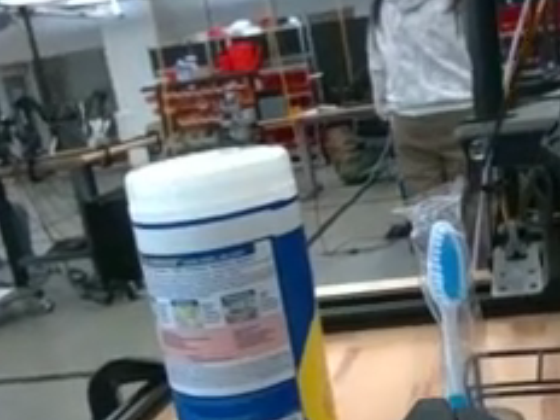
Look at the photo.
Which is the more distant of the spot at (295, 392) and the spot at (68, 85)? -> the spot at (68, 85)
closer to camera: the spot at (264, 336) or the spot at (281, 80)? -> the spot at (264, 336)
How far is the spot at (249, 399) from where the picture was taken? -> 482 millimetres
